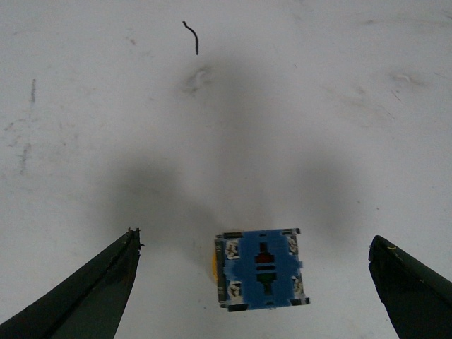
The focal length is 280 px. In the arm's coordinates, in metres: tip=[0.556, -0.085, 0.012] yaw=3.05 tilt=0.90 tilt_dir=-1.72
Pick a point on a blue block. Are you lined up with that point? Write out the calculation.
Blue block: at (261, 268)
Going straight down, the gripper lands at: (245, 237)
Gap right in the picture ≈ 0.006 m
Gap up in the picture ≈ -0.011 m
Picture right, in the arm's axes = (cos(yaw), sin(yaw)) = (cos(3.05), sin(3.05)) = (-0.996, 0.091)
Picture up, in the arm's axes = (-sin(yaw), cos(yaw)) = (-0.091, -0.996)
Move = gap right * picture right + gap up * picture up = 0.006 * (-0.996, 0.091) + (-0.011) * (-0.091, -0.996) = (-0.005, 0.012) m
Goal = tip + move = (0.556, -0.085) + (-0.005, 0.012) = (0.551, -0.073) m
Distance to move = sqrt((-0.005)^2 + 0.012^2) = 0.013 m
Lined up (within 0.02 m)? 0.013 < 0.02, so yes
